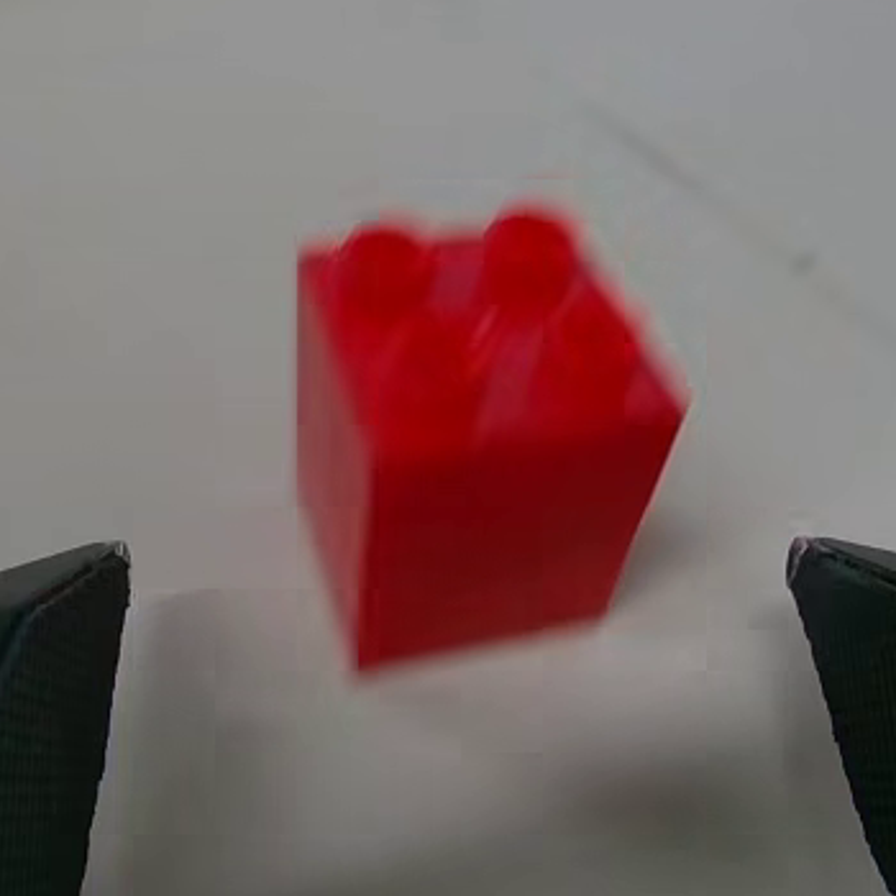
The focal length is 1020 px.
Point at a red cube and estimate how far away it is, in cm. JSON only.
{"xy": [482, 433], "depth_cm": 8.8}
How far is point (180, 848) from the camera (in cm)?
9.5
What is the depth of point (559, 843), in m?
0.098
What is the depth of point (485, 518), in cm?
9.7
